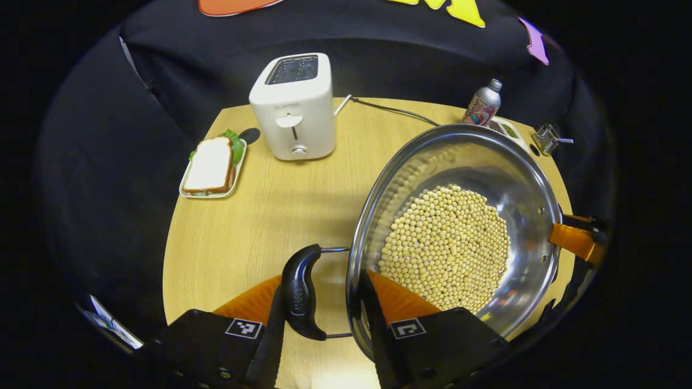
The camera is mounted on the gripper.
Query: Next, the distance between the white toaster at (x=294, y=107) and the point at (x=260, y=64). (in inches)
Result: Approximately 12.3 inches.
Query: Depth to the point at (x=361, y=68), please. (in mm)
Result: Approximately 392 millimeters.
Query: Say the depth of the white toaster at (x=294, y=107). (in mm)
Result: Approximately 217 millimeters.
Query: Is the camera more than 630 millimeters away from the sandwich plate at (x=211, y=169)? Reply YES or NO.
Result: NO.
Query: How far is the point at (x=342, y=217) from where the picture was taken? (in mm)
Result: Approximately 275 millimeters.
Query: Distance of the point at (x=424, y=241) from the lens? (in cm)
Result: Approximately 19.0 centimeters.
